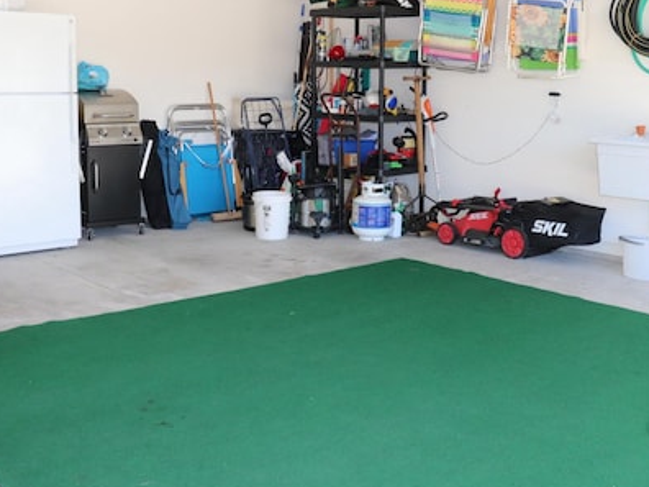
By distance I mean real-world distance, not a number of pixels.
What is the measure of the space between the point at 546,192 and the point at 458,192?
0.93 metres

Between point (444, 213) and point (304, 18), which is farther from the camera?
point (304, 18)

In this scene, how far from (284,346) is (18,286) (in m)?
2.16

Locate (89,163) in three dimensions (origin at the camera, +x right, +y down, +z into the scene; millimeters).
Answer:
(-1951, -667, 7341)

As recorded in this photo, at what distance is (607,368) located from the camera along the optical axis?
441 cm

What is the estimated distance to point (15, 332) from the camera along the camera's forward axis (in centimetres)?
486

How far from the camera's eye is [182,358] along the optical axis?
4.49 metres

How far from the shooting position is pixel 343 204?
25.8ft

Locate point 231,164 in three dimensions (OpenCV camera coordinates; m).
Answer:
(-0.91, -0.77, 8.66)

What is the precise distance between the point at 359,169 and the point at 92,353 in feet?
12.9

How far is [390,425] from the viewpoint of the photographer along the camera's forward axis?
3.69m

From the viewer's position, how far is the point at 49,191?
6813 millimetres

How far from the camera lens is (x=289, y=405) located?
3.88 metres

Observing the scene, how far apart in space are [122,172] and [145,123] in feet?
1.92

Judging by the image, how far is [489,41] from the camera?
7486 mm

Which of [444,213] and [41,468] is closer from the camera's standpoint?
[41,468]

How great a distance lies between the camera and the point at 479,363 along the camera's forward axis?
4.45 m

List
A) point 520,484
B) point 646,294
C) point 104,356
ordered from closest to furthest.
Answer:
1. point 520,484
2. point 104,356
3. point 646,294

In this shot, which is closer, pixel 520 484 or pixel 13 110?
pixel 520 484

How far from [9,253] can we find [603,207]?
462 centimetres

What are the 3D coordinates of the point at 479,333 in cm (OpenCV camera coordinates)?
(86, 50, 495)

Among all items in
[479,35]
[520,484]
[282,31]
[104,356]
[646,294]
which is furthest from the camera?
[282,31]

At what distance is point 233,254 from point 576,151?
2896 millimetres
